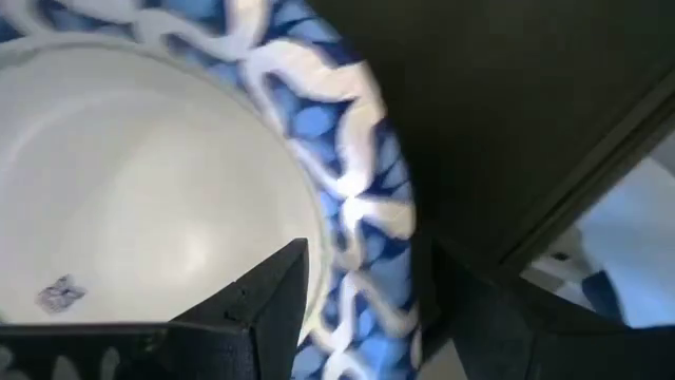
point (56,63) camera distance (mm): 108
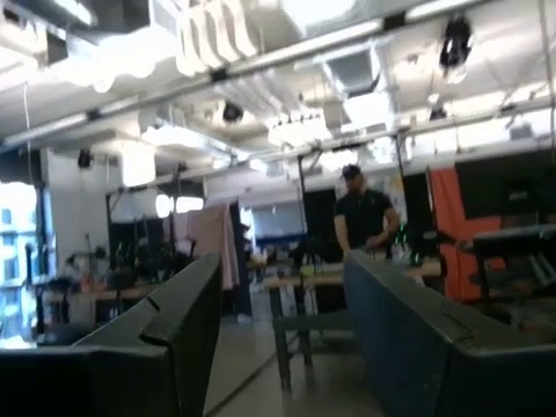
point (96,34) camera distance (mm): 2259
